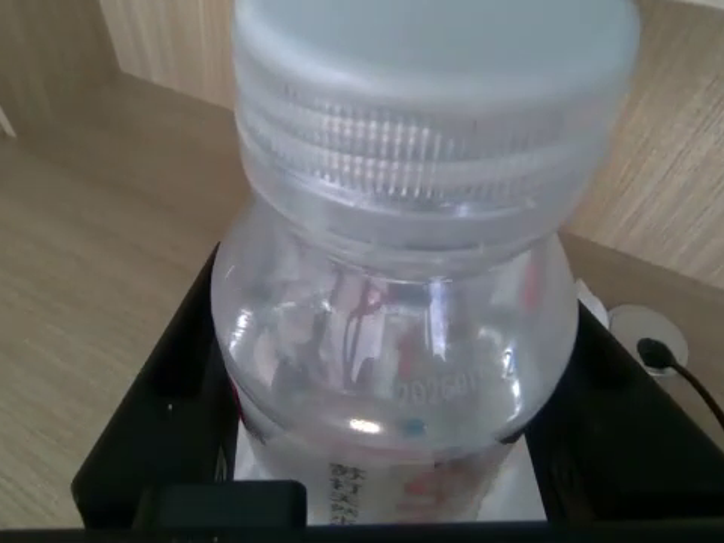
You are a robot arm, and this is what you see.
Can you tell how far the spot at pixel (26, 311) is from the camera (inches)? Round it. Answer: Close to 13 in.
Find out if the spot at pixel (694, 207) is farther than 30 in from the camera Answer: no
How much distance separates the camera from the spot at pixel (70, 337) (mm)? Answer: Maybe 319 mm.
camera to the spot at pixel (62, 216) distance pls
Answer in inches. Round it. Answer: Close to 15 in.
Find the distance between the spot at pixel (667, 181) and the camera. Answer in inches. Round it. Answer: That's 14 in.
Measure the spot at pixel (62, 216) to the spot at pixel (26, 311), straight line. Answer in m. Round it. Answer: They're about 0.09 m apart.
